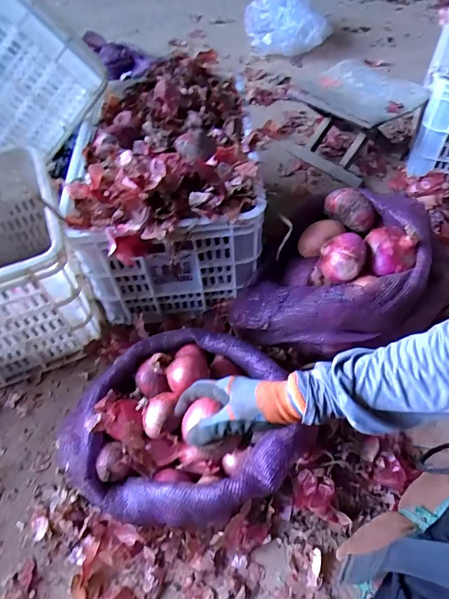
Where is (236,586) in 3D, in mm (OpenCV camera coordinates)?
(17, 423, 587)

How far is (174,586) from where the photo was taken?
0.590 metres

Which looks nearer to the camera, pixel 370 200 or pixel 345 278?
pixel 345 278

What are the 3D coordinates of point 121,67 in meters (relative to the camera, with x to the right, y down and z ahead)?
(-0.405, -0.914, 1.567)

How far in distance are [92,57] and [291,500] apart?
0.949 meters

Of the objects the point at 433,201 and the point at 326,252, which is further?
the point at 433,201

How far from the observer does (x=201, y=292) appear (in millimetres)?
820

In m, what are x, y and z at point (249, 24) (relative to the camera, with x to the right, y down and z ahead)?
(0.119, -1.319, 1.912)

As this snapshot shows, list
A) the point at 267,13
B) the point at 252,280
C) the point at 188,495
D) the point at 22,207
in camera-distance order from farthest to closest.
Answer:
1. the point at 267,13
2. the point at 22,207
3. the point at 252,280
4. the point at 188,495

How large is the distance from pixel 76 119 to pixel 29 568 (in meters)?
0.857

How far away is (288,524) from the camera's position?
2.064ft

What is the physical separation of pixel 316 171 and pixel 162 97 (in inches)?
22.08

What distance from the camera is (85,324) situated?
2.568 ft

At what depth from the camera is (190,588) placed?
1.930 ft

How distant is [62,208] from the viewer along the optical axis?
2.362ft

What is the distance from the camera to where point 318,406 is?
1.359ft

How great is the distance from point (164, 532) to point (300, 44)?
5.832 feet

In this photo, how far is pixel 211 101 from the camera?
0.837 metres

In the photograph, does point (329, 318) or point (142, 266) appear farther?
point (142, 266)

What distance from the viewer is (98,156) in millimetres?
805

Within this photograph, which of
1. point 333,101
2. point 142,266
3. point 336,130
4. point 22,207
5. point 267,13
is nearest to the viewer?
point 142,266

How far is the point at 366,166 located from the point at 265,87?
63.2cm

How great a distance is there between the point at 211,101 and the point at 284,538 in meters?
0.826
